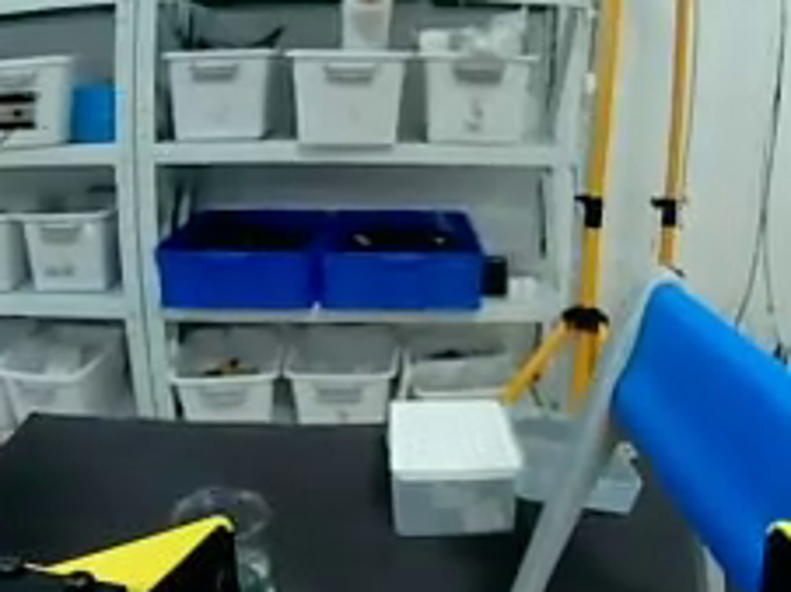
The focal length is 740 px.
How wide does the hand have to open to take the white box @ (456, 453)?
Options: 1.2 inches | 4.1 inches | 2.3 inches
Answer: 4.1 inches
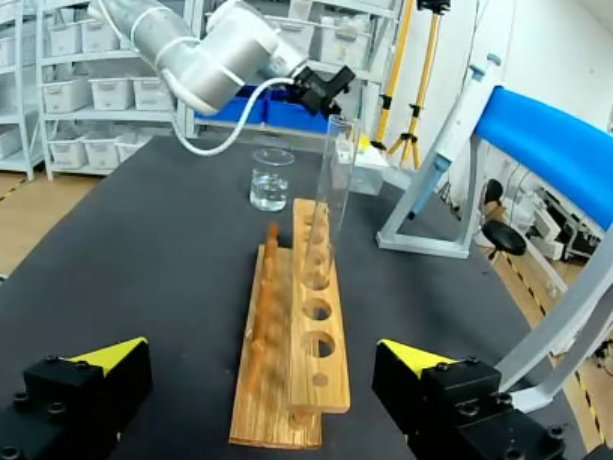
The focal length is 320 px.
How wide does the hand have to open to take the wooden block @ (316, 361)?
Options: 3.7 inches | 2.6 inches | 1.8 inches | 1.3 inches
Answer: 1.3 inches
